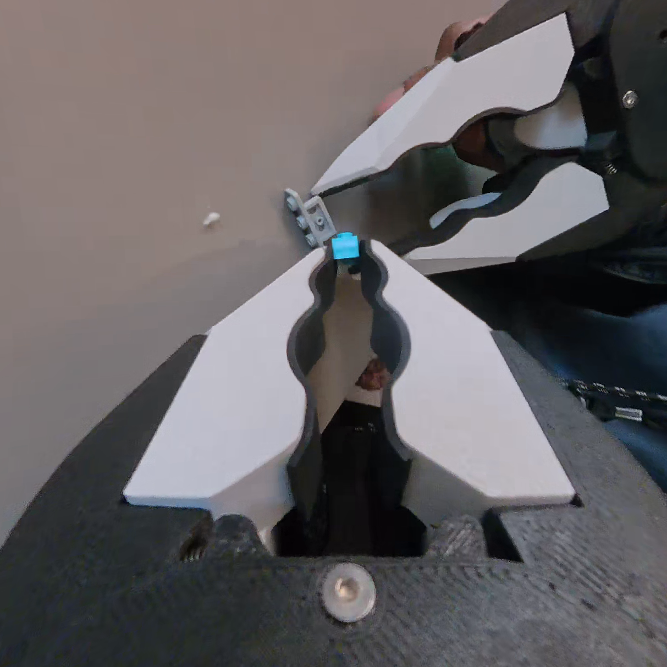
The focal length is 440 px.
Q: What's the distance to the narrow turquoise plate at x=343, y=247 from the camera position?
1. 5.3 inches 2. 7.7 inches
A: 1
Q: Checking: how far is the grey table at x=47, y=108 from my camera right now?
1. 5.7 inches 2. 2.2 inches 3. 3.6 inches 4. 9.0 inches
A: 3
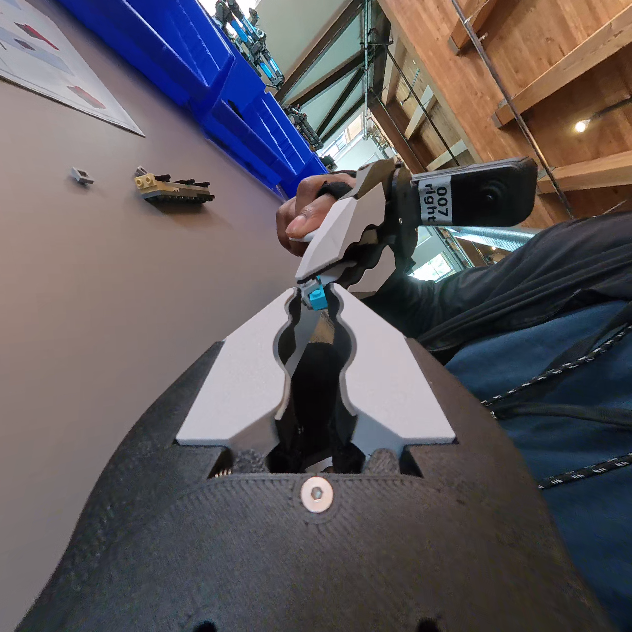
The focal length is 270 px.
Q: What's the distance to the small teal brick at x=316, y=300 from the camera position?
1. 1.6 inches 2. 5.5 inches 3. 2.9 inches
A: 2
Q: Checking: how far is the instruction sheet at x=51, y=58 from my camera right now?
1. 1.3 inches 2. 8.3 inches 3. 2.5 inches 4. 4.5 inches
A: 2
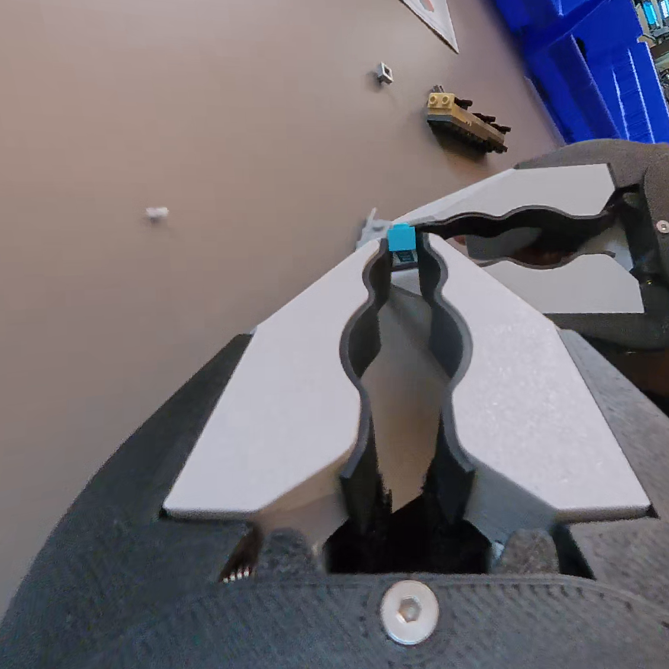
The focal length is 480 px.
Q: What's the distance to the spot at pixel x=385, y=197 from the camera position?
1. 15.2 inches 2. 27.8 inches 3. 8.3 inches
A: 3
Q: Checking: how far is the small turquoise plate at x=402, y=236 from my camera right now?
1. 5.2 inches 2. 20.2 inches 3. 10.3 inches
A: 1
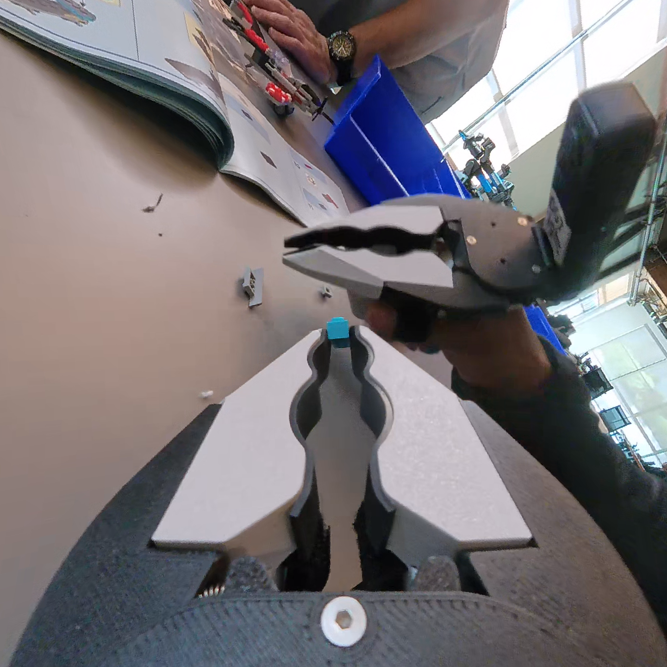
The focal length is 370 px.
Q: What's the distance to the wristwatch at x=342, y=46 from the camera position?
1. 43.1 inches 2. 26.8 inches
A: 2
Q: Checking: how far is the blue plastic bin at x=383, y=137 from my camera right now?
1. 79.5 inches 2. 17.7 inches 3. 29.2 inches 4. 48.2 inches
A: 3
